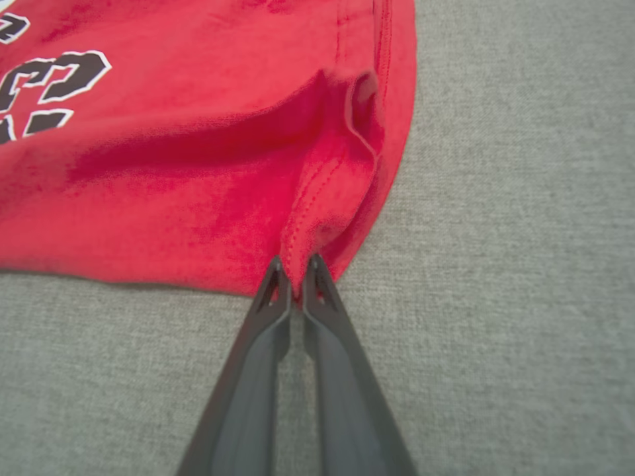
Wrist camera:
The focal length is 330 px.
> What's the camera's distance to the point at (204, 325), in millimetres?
101 mm
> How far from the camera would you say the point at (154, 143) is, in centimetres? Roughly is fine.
11 cm
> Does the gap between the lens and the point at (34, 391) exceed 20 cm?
no
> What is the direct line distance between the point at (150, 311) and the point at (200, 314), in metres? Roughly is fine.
0.02 m
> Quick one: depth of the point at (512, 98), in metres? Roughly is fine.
0.13 m
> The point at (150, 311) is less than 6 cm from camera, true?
no
